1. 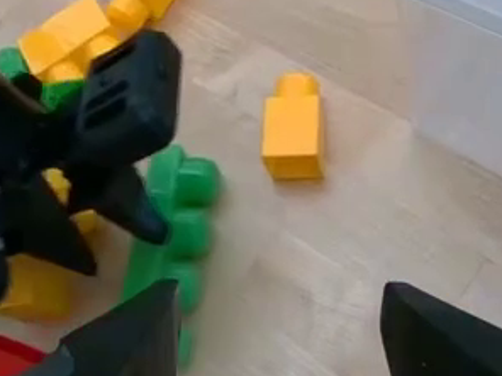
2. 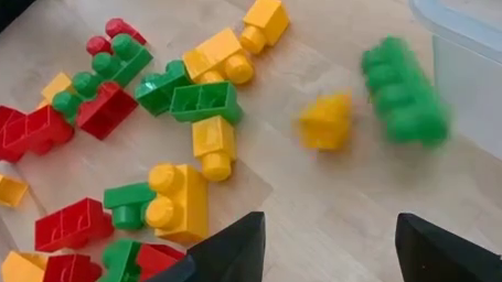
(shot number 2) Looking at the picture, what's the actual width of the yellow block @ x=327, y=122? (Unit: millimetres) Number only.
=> 47
